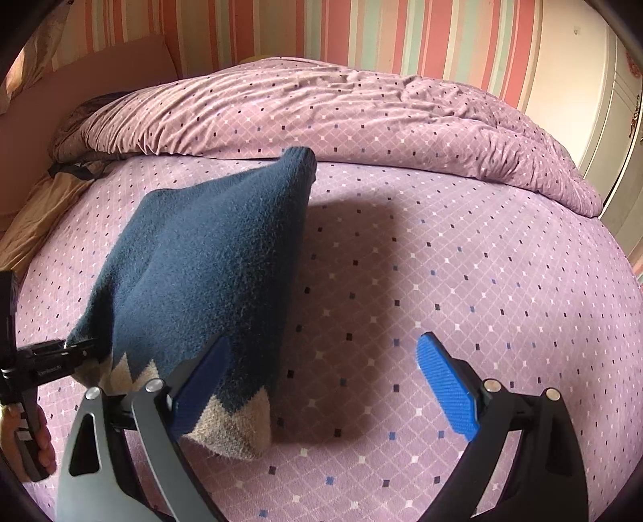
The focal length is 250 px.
In this image, the spot at x=241, y=396 is behind the spot at x=462, y=405 by roughly 7.4 centimetres.
Between the rumpled purple duvet seen at x=361, y=117 and the spot at x=170, y=107, the distance is 46.3 centimetres.
Between the spot at x=221, y=111 and the spot at x=381, y=343, the one lying at greater depth is the spot at x=221, y=111.
The distance from the camera to the rumpled purple duvet seen at x=361, y=117 is 43.3 centimetres.
A string stretched from the spot at x=381, y=343 to the spot at x=462, y=405 would measure 17.6 centimetres.
